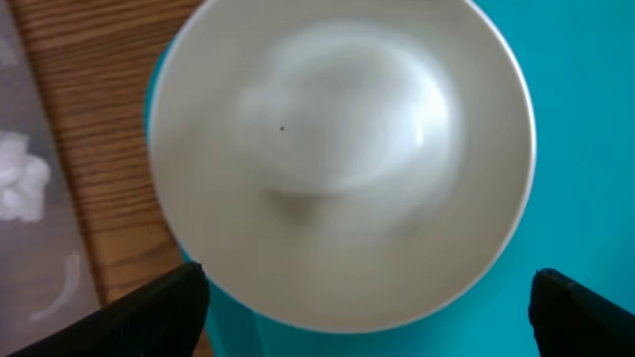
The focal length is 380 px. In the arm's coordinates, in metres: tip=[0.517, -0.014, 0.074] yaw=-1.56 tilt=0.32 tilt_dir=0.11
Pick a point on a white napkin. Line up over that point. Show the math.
White napkin: at (22, 167)
Where the gripper would land: (373, 209)
Error right in the image ≈ -0.148 m
Error up in the image ≈ 0.016 m
Image right, in the arm's axes = (cos(yaw), sin(yaw)) = (cos(-1.56), sin(-1.56)) = (0.011, -1.000)
Image up, in the arm's axes = (-sin(yaw), cos(yaw)) = (1.000, 0.011)
Move = error right * image right + error up * image up = -0.148 * (0.011, -1.000) + 0.016 * (1.000, 0.011) = (0.014, 0.148) m
Goal = tip + move = (0.517, -0.014) + (0.014, 0.148) = (0.531, 0.134) m
Distance to move = sqrt(0.014^2 + 0.148^2) = 0.149 m
Lined up before the move (within 0.02 m)? 0.149 >= 0.02, so no
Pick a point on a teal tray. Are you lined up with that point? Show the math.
Teal tray: at (613, 11)
Where the gripper would land: (373, 209)
Error right in the image ≈ 0.095 m
Error up in the image ≈ 0.082 m
Image right, in the arm's axes = (cos(yaw), sin(yaw)) = (cos(-1.56), sin(-1.56)) = (0.011, -1.000)
Image up, in the arm's axes = (-sin(yaw), cos(yaw)) = (1.000, 0.011)
Move = error right * image right + error up * image up = 0.095 * (0.011, -1.000) + 0.082 * (1.000, 0.011) = (0.083, -0.094) m
Goal = tip + move = (0.517, -0.014) + (0.083, -0.094) = (0.600, -0.108) m
Distance to move = sqrt(0.083^2 + (-0.094)^2) = 0.125 m
Lined up (within 0.02 m)? 0.125 >= 0.02, so no
